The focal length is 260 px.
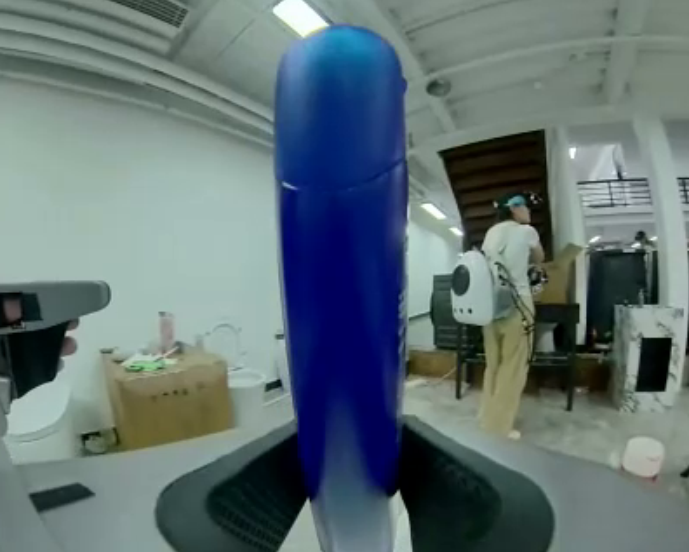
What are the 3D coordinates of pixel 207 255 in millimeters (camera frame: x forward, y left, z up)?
(2143, 1179, 185)

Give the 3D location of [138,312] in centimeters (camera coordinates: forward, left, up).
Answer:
(165.9, 151.9, -25.6)

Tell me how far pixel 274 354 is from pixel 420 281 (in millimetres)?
4198

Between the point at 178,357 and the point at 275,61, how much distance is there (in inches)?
93.07

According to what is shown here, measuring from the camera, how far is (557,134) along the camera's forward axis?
7.330ft

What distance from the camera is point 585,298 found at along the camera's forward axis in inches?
80.24

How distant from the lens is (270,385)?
2570 millimetres

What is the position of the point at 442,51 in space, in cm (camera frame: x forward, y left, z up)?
(172.2, -78.9, 187.2)

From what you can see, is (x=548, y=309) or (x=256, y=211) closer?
(x=548, y=309)

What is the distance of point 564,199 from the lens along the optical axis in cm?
234.9

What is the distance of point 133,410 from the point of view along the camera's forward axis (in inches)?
37.95

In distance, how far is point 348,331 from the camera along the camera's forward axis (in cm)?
7.3

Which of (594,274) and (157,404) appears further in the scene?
(594,274)

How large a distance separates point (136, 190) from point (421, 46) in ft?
8.157

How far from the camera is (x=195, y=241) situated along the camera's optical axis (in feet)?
6.741

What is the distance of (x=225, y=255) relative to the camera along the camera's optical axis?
2.276 meters

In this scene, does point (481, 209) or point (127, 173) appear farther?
point (481, 209)

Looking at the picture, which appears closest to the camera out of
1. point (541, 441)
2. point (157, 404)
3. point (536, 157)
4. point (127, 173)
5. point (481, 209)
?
point (157, 404)

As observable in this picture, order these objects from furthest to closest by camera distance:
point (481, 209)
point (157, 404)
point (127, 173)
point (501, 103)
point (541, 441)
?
point (481, 209) > point (501, 103) > point (127, 173) > point (541, 441) > point (157, 404)

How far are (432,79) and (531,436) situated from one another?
2784 mm

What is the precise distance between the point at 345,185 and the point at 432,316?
3048 millimetres

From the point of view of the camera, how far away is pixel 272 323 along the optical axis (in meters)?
2.654

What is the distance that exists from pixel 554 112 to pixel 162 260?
3.806 m
